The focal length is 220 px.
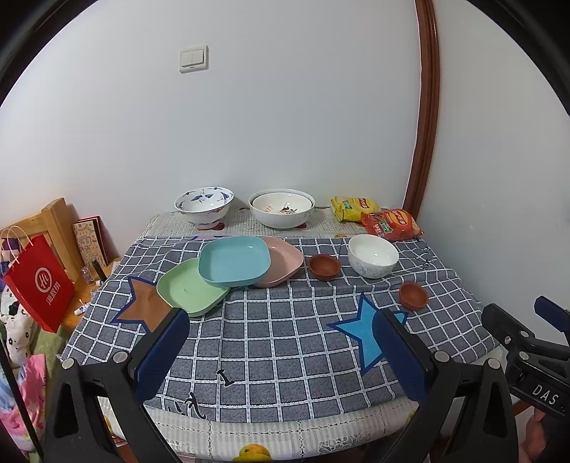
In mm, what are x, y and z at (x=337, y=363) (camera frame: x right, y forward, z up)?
(88, 305, -182)

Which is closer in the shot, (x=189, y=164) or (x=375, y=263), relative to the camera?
(x=375, y=263)

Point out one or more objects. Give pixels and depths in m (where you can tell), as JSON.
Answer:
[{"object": "white bowl", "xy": [372, 255], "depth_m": 0.503}, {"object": "wooden chair", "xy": [59, 223]}, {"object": "blue-patterned bowl", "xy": [204, 207]}, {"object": "red paper bag", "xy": [37, 283]}]

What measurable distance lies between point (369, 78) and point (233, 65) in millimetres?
437

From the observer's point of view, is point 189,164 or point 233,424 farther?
point 189,164

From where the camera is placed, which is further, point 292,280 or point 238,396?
point 292,280

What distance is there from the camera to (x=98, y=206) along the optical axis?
64.3 centimetres

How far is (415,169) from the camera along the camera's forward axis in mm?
702

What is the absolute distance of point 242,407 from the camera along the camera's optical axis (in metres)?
0.241

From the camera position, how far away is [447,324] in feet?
1.123

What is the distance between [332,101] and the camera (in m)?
0.570

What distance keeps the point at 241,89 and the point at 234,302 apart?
0.589m

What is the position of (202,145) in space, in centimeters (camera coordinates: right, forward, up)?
(-24.9, 60.7, 32.4)

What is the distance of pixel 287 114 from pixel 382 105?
0.338 metres

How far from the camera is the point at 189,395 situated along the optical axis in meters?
0.246

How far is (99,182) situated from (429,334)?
1.094 meters

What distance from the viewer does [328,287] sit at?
41.9cm

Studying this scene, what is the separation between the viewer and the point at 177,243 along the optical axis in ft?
1.784
